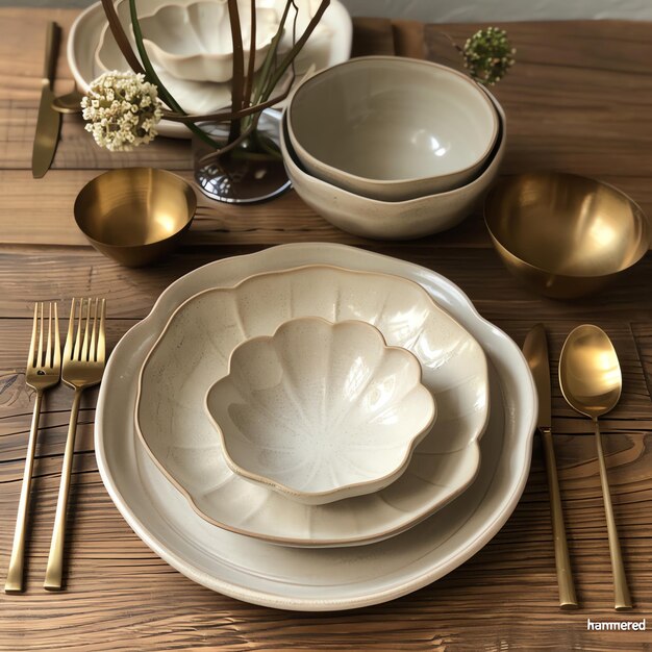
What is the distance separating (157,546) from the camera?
1.90ft

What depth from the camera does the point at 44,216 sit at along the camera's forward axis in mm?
892

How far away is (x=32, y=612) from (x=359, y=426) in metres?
0.31

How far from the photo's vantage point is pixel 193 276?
0.76 m

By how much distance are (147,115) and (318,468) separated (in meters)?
0.40

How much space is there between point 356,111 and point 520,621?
2.17 ft

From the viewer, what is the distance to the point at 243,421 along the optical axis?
674 mm

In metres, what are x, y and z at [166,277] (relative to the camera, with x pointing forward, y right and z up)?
(0.84, -0.18, 0.06)

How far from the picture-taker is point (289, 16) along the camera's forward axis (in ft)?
3.50

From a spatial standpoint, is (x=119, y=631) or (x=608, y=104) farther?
(x=608, y=104)

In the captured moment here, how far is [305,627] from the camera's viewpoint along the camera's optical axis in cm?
59

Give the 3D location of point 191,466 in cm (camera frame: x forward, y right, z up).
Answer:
(64, -12, -12)

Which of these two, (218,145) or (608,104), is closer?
(218,145)

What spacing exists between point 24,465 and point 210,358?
0.65 ft

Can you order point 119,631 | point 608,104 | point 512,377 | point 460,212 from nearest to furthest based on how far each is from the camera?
point 119,631 < point 512,377 < point 460,212 < point 608,104

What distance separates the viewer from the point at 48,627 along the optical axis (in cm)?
58

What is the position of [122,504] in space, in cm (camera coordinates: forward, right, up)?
(60, -17, -15)

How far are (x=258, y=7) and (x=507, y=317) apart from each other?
610mm

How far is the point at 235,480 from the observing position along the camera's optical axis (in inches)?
24.9

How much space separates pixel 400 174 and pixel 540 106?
27cm

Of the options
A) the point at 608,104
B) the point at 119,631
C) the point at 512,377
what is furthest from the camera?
the point at 608,104

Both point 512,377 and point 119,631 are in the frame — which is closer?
point 119,631

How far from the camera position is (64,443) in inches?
27.2
